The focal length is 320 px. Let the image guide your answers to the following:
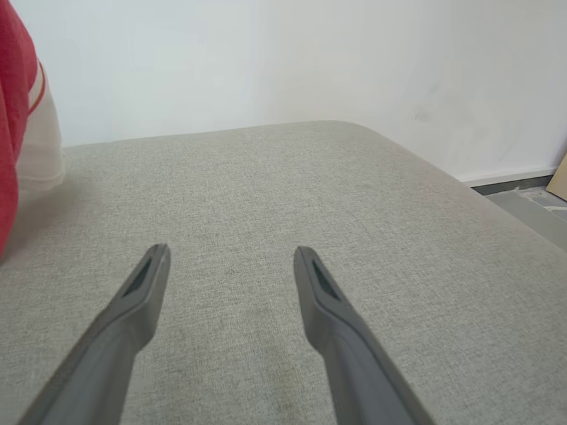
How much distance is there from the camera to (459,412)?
15.7 cm

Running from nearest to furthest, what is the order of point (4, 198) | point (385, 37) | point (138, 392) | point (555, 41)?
point (138, 392), point (4, 198), point (385, 37), point (555, 41)

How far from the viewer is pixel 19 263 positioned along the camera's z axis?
18.8 centimetres

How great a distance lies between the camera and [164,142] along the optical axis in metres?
0.40

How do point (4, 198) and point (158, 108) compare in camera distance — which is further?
point (158, 108)

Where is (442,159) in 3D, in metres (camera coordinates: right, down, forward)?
(0.387, -0.129, 0.851)

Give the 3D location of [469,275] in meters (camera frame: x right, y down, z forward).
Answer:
(0.127, 0.044, 0.233)

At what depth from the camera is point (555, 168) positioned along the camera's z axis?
0.99m

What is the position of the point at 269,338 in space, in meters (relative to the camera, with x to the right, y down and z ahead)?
(-0.008, 0.071, 0.173)

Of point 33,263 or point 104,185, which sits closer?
point 33,263

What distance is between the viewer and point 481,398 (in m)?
0.16

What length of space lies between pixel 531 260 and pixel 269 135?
0.991ft

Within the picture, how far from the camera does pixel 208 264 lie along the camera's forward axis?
21.0cm

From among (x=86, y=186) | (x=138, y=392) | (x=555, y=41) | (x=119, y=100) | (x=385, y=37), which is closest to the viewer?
(x=138, y=392)

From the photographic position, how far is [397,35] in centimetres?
65.3

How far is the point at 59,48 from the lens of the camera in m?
0.47

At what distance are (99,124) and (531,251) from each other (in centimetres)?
63.0

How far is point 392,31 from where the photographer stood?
64.6 centimetres

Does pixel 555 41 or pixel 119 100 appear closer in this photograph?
pixel 119 100

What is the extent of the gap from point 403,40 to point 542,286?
57.7cm

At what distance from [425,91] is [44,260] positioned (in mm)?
770

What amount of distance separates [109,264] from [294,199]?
0.523 ft

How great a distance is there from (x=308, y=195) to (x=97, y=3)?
1.554 ft
